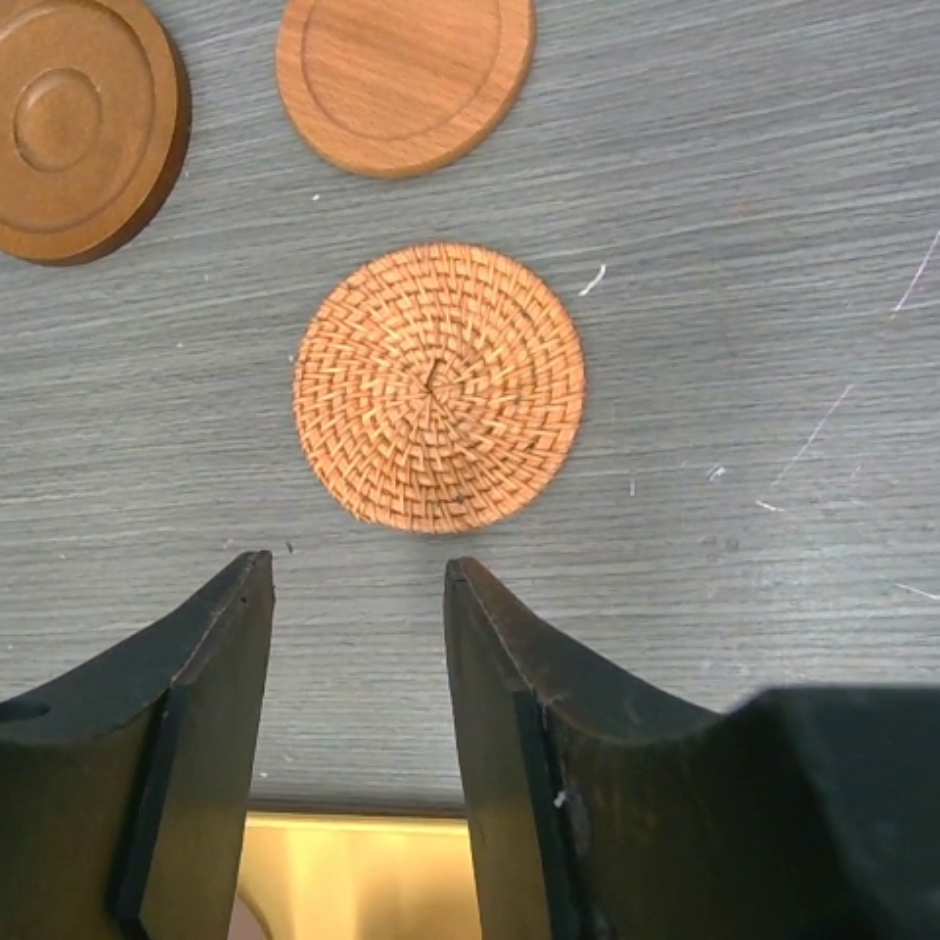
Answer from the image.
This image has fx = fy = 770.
grip width for the woven orange-brown coaster near 441,371 ... 9.9 cm
depth order the woven orange-brown coaster near 441,371 vs the mid-brown coaster near 61,132 - farther ... the mid-brown coaster
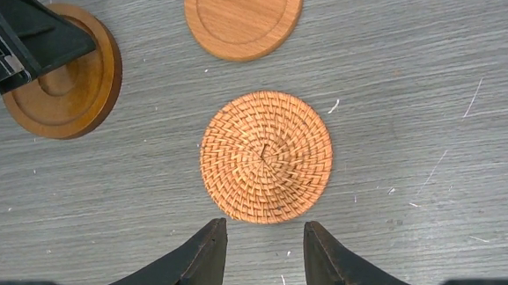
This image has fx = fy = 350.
grip width for the brown coaster near 267,150 ... 9.8 cm
